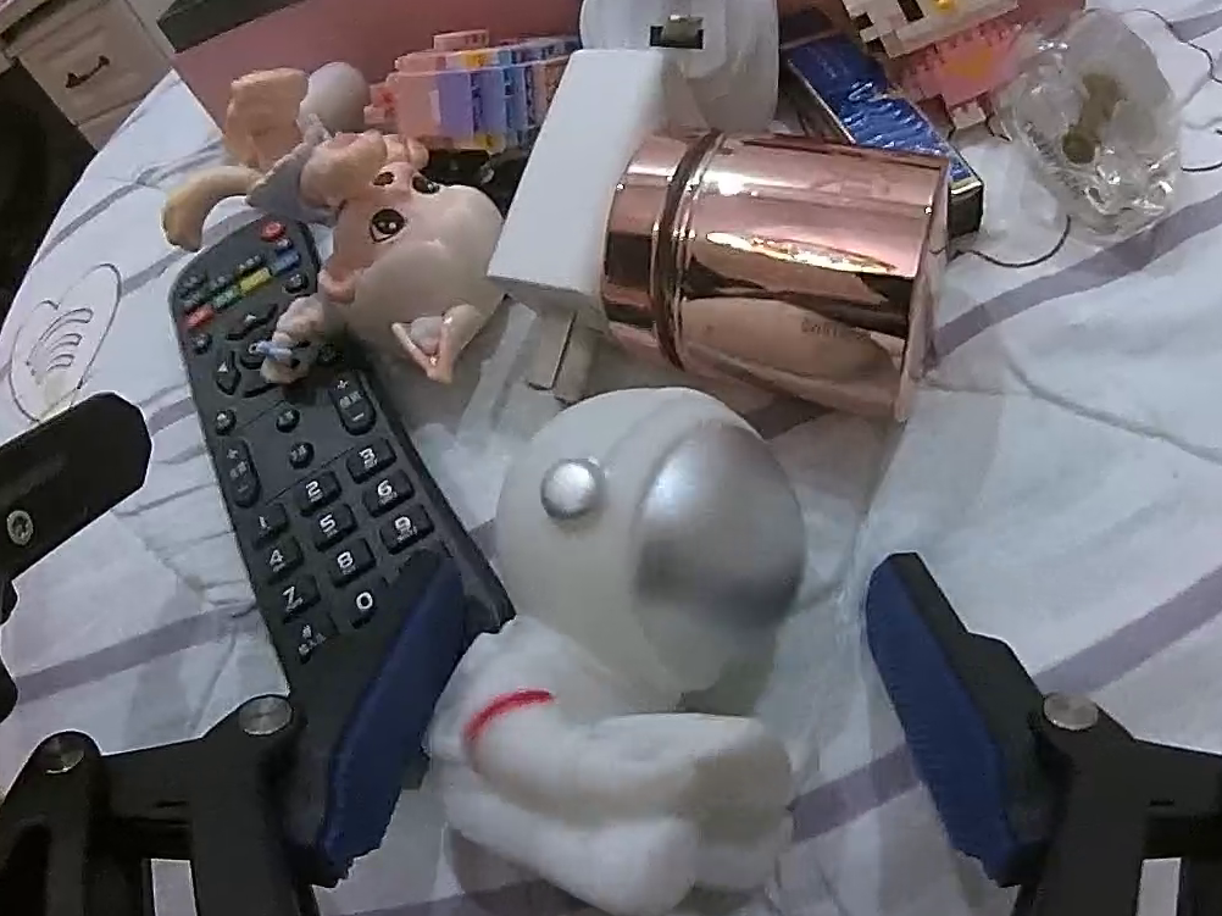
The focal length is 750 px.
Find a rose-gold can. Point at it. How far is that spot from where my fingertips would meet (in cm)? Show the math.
Where the fingertips would meet: pixel (668, 584), depth ≈ 12.9 cm
Rose-gold can: pixel (787, 265), depth ≈ 10.9 cm
Forward = object depth - fingertip depth = 10.9 - 12.9 = -2.0 cm
Right of the fingertips ≈ 1.7 cm
Down from the fingertips ≈ -5.3 cm
Total distance = √(forward² + right² + down²) = √((-2.0)² + 1.7² + (-5.3)²) = 5.9 cm
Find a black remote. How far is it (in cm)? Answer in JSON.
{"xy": [354, 534], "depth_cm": 12.9}
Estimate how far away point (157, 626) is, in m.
0.135
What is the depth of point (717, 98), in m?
0.150
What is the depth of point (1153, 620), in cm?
9.9
